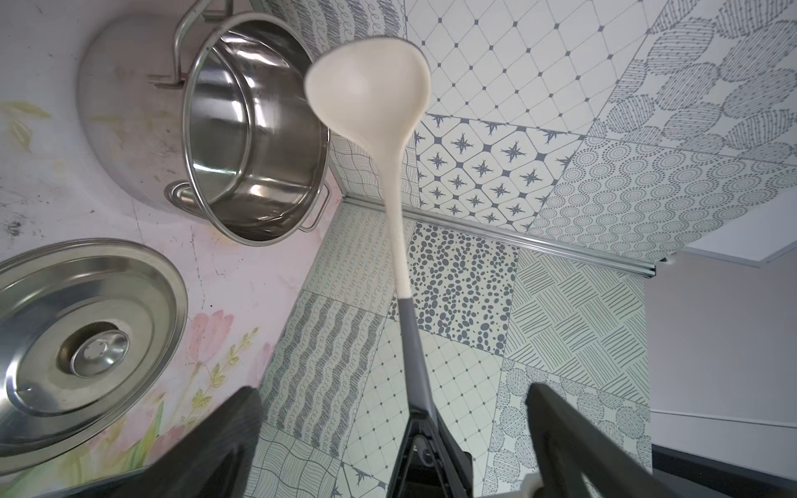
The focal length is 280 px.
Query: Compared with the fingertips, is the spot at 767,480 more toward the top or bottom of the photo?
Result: bottom
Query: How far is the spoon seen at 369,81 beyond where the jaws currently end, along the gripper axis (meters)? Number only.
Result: 0.130
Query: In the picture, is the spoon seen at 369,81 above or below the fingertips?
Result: above
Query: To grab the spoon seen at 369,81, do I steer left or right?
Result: left
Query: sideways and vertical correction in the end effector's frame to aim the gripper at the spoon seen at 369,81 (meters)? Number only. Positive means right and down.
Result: -0.014, -0.093
